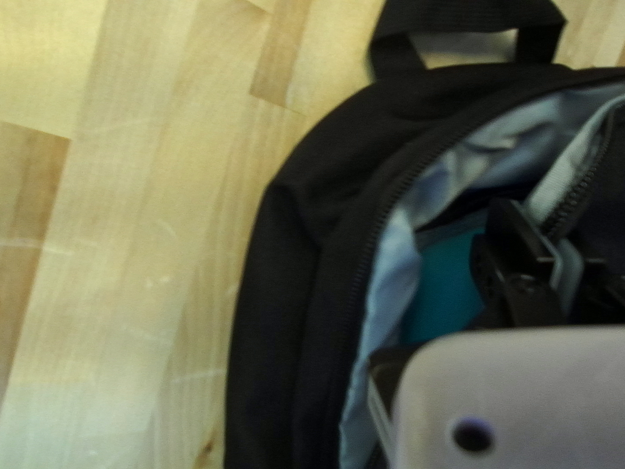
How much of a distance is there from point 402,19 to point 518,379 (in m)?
0.188

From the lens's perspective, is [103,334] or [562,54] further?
[562,54]

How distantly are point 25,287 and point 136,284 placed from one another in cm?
3.7

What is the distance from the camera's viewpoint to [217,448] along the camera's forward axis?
0.784 feet

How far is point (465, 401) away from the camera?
68 mm

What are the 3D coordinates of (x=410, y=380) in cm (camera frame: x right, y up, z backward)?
(1.6, -2.4, -7.5)

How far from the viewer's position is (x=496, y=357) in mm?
74

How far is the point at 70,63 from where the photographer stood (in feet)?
0.516

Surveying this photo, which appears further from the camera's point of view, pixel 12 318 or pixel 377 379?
pixel 12 318

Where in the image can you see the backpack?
[298,286]

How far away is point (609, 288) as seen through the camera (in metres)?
0.109

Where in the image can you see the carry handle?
(467, 18)

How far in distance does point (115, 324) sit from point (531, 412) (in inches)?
6.69

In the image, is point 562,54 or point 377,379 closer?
point 377,379

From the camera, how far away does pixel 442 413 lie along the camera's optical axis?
0.067m

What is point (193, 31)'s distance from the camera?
17.2cm

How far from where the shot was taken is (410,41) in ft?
0.709

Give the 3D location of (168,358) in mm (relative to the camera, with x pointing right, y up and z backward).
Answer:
(-64, -56, -210)

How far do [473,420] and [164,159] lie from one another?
0.152 meters
